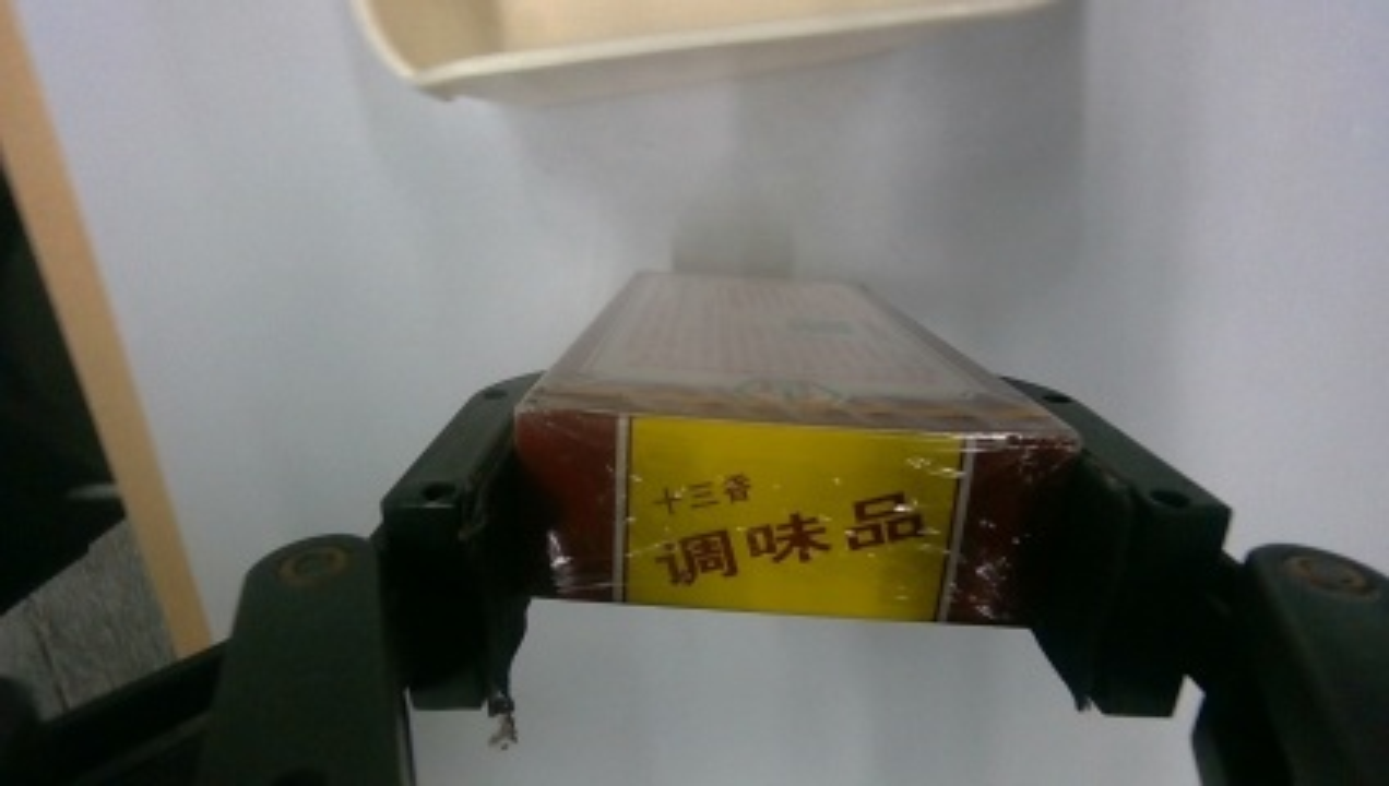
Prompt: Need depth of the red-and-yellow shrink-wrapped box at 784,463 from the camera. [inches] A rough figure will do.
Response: 3

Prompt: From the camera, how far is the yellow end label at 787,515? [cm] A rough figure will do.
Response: 7

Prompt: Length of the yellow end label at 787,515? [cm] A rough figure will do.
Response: 3

